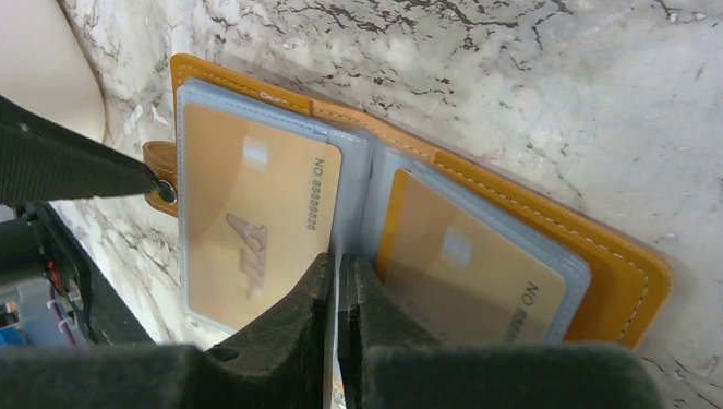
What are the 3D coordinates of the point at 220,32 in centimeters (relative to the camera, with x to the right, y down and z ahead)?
(-5.3, -6.5, 17.8)

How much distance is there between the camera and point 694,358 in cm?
9.3

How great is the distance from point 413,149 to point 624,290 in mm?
58

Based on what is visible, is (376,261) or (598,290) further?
(376,261)

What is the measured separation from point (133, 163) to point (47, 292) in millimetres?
525

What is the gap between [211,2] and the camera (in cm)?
17.7

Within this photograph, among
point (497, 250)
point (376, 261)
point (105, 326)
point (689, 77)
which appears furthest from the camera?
point (105, 326)

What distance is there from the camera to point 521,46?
0.101 m

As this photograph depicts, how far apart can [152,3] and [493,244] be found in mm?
188

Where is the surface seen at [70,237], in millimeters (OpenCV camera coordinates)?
(-266, 30, 430)

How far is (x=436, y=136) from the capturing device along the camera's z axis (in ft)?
0.400

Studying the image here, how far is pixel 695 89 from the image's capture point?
0.268ft

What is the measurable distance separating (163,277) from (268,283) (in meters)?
0.150

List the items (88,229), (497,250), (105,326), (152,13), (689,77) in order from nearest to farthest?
(689,77) → (497,250) → (152,13) → (88,229) → (105,326)

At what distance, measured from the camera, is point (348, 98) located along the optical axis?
0.140 meters

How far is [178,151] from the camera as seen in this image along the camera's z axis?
161 millimetres

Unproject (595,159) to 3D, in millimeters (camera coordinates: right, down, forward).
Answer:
(48, -9, 96)

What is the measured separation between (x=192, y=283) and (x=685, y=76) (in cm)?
16.9

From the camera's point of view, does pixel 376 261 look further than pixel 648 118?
Yes

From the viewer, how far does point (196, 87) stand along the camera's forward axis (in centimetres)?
14.8

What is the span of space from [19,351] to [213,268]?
0.146 m

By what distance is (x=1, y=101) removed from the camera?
136mm

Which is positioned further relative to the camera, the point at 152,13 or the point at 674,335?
the point at 152,13
